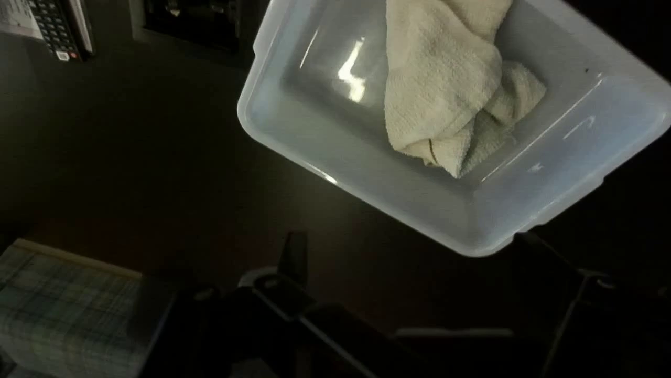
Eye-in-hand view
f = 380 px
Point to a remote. (x=56, y=25)
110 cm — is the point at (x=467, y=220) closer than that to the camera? yes
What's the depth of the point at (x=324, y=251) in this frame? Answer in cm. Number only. 67.9
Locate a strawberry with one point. not in view
